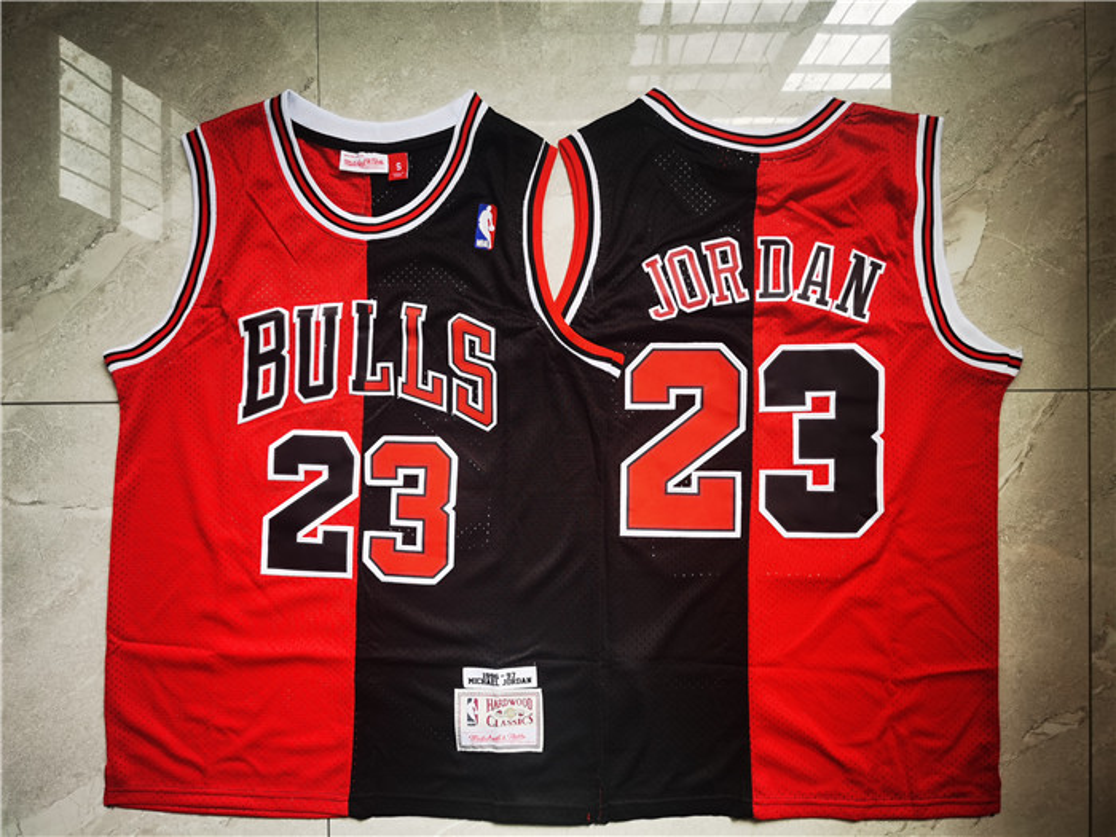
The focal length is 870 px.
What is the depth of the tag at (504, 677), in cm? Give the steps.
Edge pixels: (462, 678), (537, 677)
Physical size ≈ 7.9 cm
Size in the image = sqrt((537 - 462)^2 + (678 - 677)^2) = 75 px
Depth = focal length * physical size / size in the image = 870 * 7.9 / 75 = 91.6 cm
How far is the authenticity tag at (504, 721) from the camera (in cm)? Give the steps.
Edge pixels: (454, 721), (543, 721)
Physical size ≈ 9.3 cm
Size in the image = 543 - 454 = 89 px
Depth = focal length * physical size / size in the image = 870 * 9.3 / 89 = 90.9 cm
